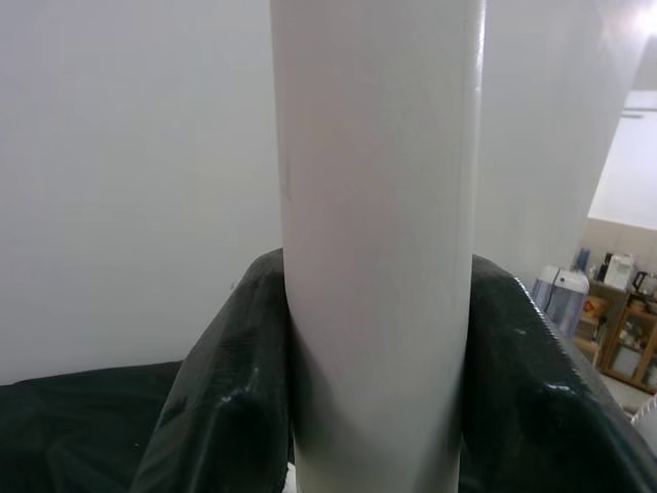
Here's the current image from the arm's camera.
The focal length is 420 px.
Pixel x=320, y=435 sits 3 in from the camera.
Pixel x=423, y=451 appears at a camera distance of 3 in.
